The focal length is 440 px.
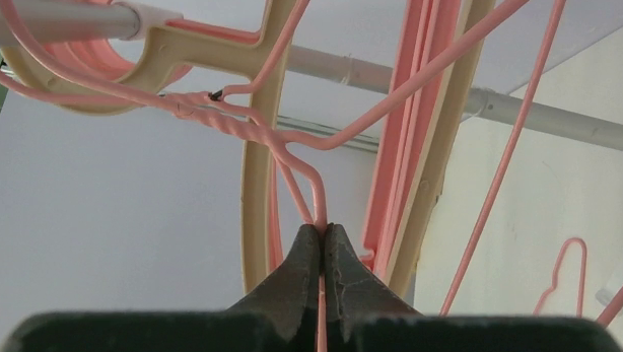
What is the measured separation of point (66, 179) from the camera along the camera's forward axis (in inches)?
36.02

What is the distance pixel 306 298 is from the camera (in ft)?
0.277

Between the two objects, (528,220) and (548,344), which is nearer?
(548,344)

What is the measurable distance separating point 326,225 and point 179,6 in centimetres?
64.2

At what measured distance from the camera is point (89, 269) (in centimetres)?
89.3

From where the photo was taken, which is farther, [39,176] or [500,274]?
[39,176]

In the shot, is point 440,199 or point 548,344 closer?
point 548,344

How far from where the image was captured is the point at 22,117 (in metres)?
0.919

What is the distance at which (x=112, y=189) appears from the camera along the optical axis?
0.932m

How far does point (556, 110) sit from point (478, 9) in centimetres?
22.5

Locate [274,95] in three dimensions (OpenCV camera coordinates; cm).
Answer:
(-1.8, -4.0, 22.3)

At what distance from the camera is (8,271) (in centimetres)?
86.0

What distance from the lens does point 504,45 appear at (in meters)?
0.630

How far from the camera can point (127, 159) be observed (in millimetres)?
950

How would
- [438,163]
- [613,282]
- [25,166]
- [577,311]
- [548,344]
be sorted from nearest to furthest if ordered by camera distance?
[548,344], [438,163], [613,282], [577,311], [25,166]

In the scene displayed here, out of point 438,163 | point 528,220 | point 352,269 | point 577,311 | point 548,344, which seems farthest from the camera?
point 528,220

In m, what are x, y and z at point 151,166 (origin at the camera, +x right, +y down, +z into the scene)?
(-0.344, -0.019, 0.959)

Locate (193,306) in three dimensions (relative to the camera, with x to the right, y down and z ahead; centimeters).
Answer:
(-24.7, 27.5, 92.5)

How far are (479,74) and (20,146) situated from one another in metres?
0.894

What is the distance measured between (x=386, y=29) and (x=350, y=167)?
1.543 feet

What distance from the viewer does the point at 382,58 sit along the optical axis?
72.2 cm

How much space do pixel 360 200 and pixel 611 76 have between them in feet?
2.017

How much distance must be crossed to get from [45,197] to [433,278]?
2.643 ft
